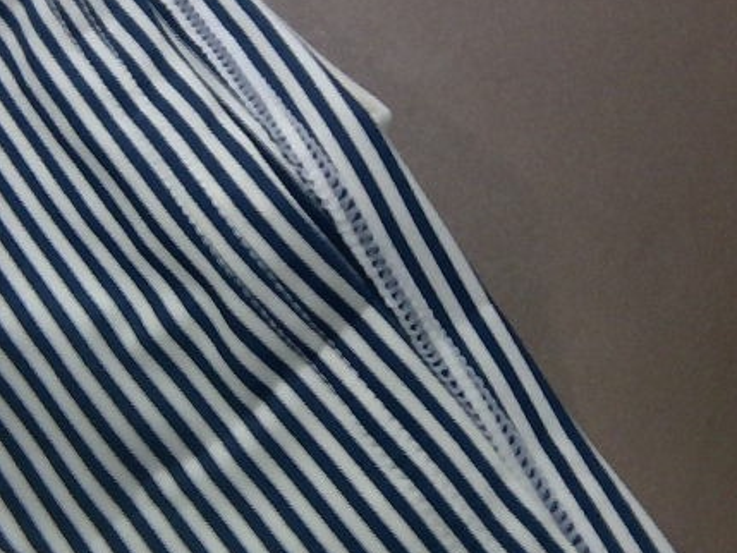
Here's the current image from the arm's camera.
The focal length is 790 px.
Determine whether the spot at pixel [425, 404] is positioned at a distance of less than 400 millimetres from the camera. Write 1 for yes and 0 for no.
1
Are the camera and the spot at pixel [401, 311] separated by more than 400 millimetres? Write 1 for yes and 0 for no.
0
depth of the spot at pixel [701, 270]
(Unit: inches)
7.4 inches
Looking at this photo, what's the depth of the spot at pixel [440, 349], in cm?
17.0 centimetres
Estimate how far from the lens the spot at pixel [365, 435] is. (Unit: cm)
16.2 centimetres
